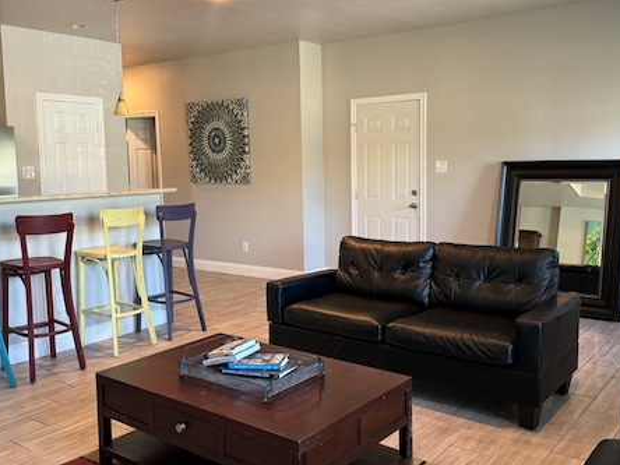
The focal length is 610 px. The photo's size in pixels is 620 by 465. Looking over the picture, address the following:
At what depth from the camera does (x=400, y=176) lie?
6.33 meters

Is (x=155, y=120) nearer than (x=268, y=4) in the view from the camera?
No

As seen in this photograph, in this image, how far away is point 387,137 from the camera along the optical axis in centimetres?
639

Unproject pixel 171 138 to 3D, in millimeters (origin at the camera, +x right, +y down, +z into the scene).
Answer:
(-1777, -1200, 7839)

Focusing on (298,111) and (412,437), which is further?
(298,111)

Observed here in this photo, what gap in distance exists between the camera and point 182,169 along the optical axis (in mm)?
7776

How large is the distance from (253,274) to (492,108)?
3.29 metres

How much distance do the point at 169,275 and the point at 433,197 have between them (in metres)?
2.75

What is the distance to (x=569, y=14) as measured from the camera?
5111 millimetres

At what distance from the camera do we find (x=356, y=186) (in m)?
6.70

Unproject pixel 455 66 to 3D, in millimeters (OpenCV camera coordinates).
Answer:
(1400, -1595, 5805)

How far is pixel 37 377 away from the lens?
3.88 m

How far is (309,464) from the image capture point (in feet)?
6.53

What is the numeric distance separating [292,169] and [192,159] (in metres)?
1.56

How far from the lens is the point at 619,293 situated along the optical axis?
493 centimetres

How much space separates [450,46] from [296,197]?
2269mm

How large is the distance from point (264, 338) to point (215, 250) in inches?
127

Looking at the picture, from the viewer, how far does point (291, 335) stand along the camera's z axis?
3.76m

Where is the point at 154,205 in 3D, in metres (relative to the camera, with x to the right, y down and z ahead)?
(-1.28, -0.22, 5.07)

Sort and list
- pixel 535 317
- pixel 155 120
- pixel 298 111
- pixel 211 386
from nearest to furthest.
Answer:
1. pixel 211 386
2. pixel 535 317
3. pixel 298 111
4. pixel 155 120

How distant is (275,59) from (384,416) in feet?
16.9

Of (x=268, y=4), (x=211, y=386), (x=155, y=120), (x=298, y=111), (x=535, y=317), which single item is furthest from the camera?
(x=155, y=120)

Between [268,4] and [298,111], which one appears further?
[298,111]
